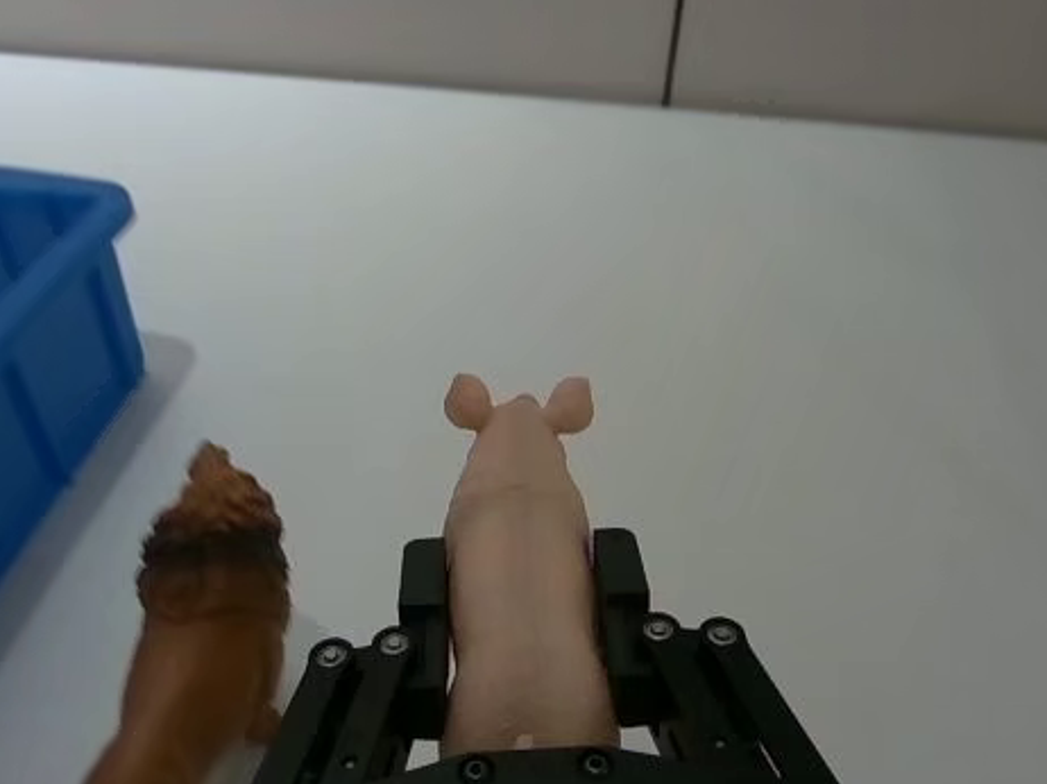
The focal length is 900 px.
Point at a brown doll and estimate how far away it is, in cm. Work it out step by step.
Location: (205, 674)
Endpoints: (134, 656), (272, 691)
Span in pixels = √((272 − 134)² + (691 − 656)²) = 142 px
Physical span ≈ 3.1 cm
Distance = focal length × physical span / span in pixels = 900 × 3.1 / 142 = 19.6 cm
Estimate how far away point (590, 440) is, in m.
0.312
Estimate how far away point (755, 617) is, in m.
0.258
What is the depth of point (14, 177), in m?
0.294
